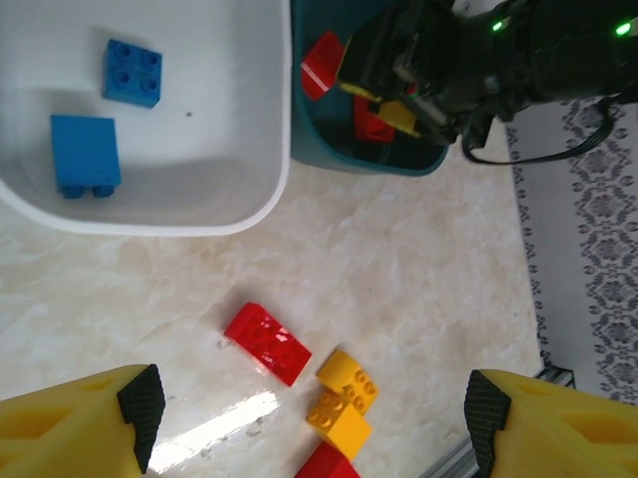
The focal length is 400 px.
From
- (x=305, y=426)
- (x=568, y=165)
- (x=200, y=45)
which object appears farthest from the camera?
(x=568, y=165)

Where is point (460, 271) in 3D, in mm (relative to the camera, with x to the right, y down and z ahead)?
(164, 37, 469)

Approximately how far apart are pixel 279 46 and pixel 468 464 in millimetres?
481

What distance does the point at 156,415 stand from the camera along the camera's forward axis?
9.1 cm

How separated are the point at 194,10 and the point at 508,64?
0.718ft

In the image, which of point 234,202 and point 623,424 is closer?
point 623,424

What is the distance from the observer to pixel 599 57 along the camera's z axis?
186 millimetres

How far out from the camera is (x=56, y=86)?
0.782 ft

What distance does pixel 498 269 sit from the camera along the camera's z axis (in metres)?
0.515

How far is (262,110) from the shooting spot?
0.282m

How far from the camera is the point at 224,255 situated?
301 mm

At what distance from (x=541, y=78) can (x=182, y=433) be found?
0.312 meters

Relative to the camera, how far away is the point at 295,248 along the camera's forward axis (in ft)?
1.109

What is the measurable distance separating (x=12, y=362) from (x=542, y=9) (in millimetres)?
341

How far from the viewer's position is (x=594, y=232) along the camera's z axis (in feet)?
1.815

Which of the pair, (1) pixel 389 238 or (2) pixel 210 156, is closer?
(2) pixel 210 156

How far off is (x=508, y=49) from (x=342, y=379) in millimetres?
266

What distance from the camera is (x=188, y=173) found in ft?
0.932

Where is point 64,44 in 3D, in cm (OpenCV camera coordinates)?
(-15.6, -12.0, 24.2)

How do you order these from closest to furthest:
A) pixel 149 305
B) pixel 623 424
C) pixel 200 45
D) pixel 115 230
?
pixel 623 424
pixel 115 230
pixel 149 305
pixel 200 45

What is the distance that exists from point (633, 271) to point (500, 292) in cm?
18.2

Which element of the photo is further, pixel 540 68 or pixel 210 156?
pixel 210 156

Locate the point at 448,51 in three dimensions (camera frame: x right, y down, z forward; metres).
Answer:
(0.077, -0.111, 0.239)
